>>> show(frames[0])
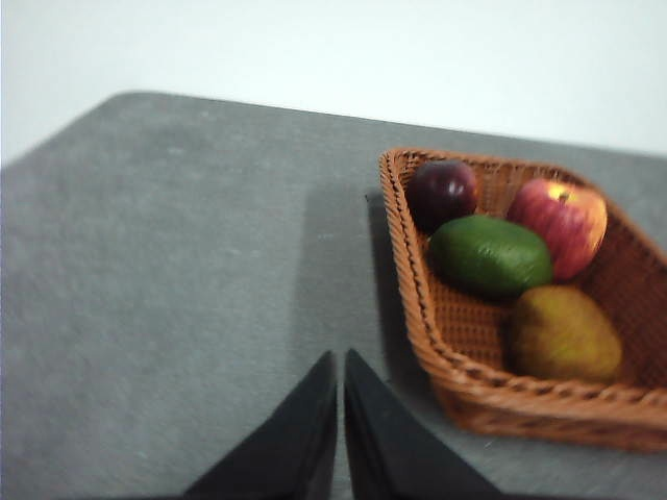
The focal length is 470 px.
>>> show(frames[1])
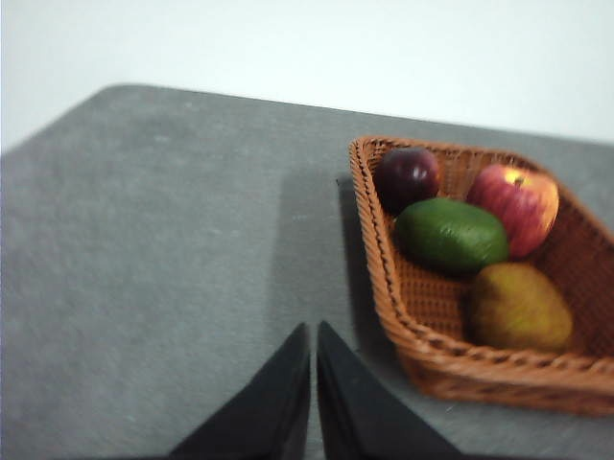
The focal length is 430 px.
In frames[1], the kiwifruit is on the right.
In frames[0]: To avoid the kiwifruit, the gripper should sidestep left.
